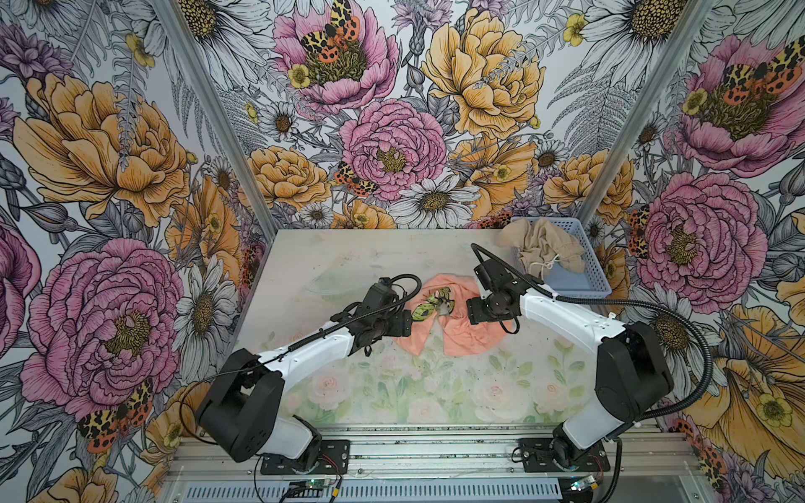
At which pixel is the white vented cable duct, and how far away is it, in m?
(527, 491), 0.717 m
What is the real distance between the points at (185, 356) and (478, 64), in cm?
105.9
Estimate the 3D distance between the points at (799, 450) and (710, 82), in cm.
75.4
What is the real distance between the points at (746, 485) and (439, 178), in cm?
104.3
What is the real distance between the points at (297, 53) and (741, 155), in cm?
102.8
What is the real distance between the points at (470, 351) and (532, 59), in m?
0.806
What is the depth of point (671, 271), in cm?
82.5
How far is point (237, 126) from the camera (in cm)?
95.2
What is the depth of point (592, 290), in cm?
104.9
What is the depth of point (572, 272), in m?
1.108
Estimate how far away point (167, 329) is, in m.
0.741
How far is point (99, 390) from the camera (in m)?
0.579
